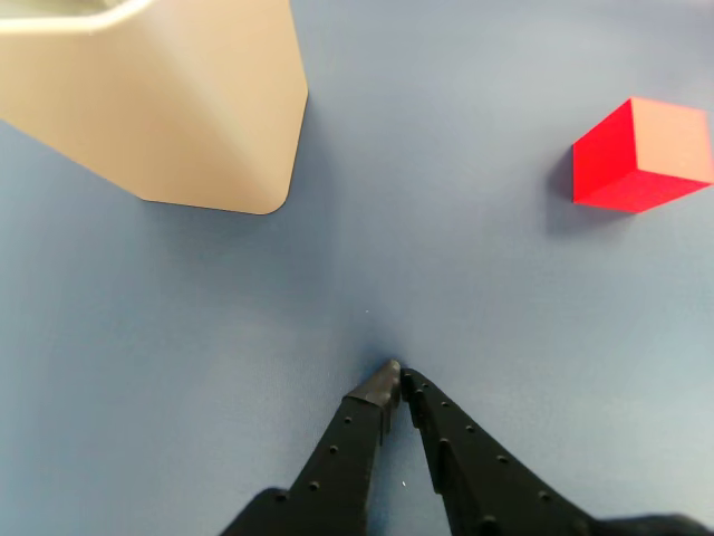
The estimated depth of pixel (208, 216) from the camera is 15.0 cm.
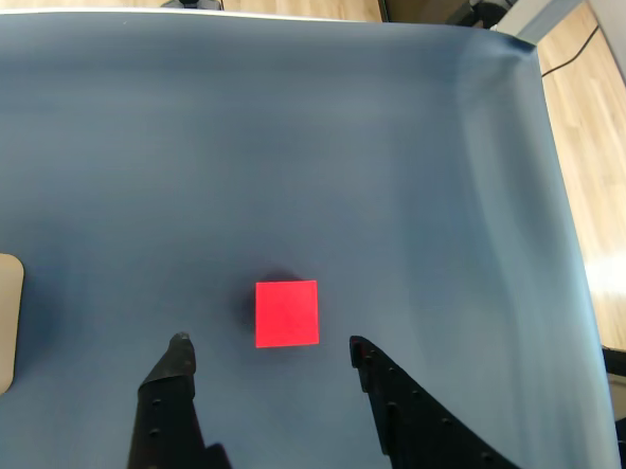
The estimated depth of pixel (271, 123) from the camera is 22.9 cm.
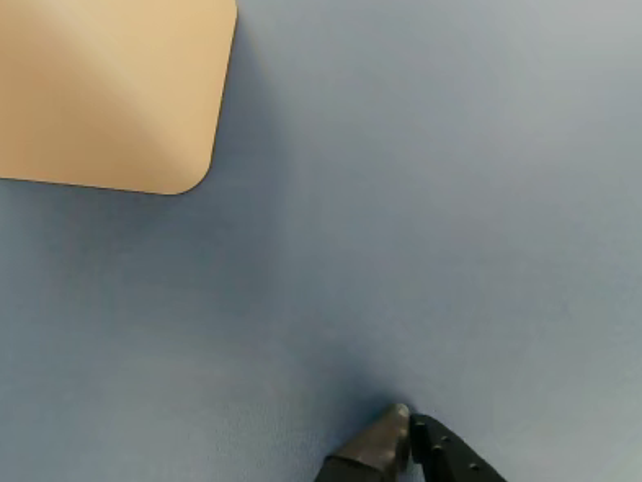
The estimated depth of the bare blue-grey table at (606, 208) from the camera is 13.2 cm.
